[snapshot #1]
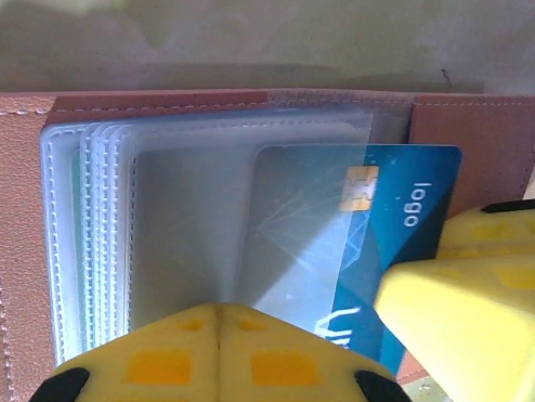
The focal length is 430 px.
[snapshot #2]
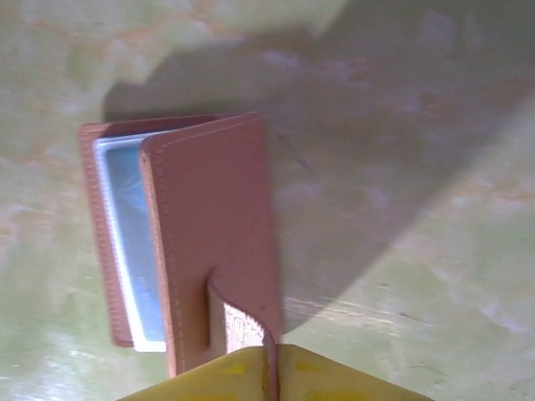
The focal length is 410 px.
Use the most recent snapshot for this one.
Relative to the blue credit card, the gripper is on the right.
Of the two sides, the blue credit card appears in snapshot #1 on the right.
